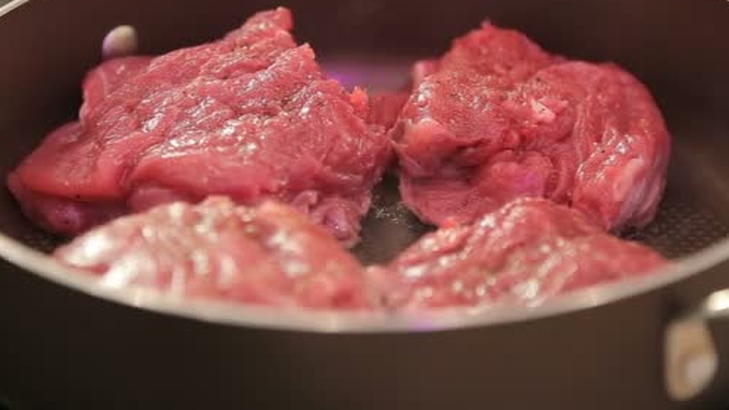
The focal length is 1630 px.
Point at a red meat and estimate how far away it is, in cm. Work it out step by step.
Location: (209, 135)
Edges: (9, 177), (382, 127)
Apparent span = sqrt((382 - 9)**2 + (177 - 127)**2) = 376 px
True span ~ 12.5 cm
Distance = focal length * true span / apparent span = 1630 * 12.5 / 376 = 54.2 cm
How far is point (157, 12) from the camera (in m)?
0.602
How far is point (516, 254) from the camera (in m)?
0.468
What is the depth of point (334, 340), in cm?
40.2
